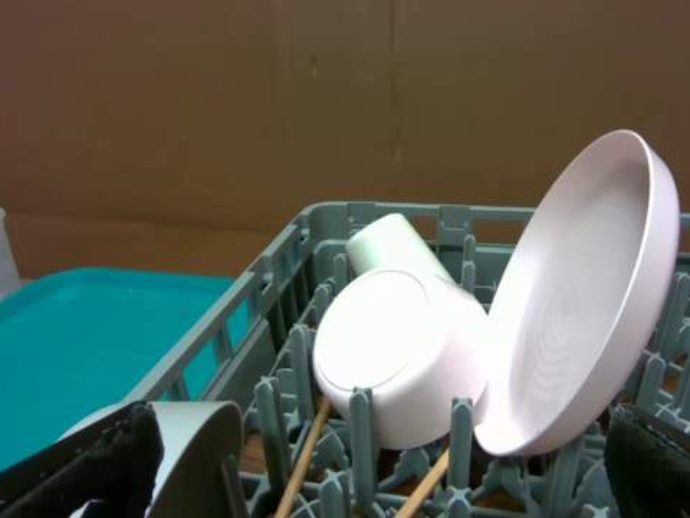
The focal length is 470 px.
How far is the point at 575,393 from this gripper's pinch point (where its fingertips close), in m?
0.108

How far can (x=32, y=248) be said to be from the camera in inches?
27.86

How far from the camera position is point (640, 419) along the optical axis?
0.080 meters

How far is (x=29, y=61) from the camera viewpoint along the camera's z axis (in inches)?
28.78

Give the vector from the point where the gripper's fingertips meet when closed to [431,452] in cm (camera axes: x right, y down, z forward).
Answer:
(4.2, 7.5, 16.5)

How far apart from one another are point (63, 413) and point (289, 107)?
1.365 ft

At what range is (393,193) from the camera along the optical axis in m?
0.610

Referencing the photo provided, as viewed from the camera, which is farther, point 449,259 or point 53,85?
point 53,85

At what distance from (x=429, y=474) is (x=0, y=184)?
3.139 ft

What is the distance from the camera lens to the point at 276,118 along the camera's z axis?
620 millimetres

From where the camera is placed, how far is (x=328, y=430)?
1.009ft

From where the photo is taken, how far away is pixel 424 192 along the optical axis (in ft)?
1.948

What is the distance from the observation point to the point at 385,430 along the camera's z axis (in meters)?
0.253

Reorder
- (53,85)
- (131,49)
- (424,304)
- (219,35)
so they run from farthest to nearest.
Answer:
(53,85)
(131,49)
(219,35)
(424,304)

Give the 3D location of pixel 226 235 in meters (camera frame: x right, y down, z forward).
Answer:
(-0.172, -0.035, 0.702)

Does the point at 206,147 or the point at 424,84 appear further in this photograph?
the point at 206,147

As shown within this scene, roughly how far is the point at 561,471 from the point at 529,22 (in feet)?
1.435

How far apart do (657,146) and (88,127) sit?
0.786 meters

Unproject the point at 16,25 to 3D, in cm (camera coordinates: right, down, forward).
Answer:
(-47.4, -33.9, 70.9)

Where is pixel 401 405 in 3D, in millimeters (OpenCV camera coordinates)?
(31, 77, 246)

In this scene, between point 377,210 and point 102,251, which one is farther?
point 102,251

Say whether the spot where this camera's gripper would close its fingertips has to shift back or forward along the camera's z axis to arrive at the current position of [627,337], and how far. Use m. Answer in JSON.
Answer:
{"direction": "forward", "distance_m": 0.064}

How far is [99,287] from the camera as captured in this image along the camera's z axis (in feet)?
1.846

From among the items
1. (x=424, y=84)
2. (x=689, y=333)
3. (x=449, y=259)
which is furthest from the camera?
(x=424, y=84)

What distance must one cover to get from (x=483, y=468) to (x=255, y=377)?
17.6 centimetres

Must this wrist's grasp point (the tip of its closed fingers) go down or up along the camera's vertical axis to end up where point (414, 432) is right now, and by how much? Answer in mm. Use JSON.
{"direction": "down", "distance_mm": 60}

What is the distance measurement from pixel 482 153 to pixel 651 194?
396 mm
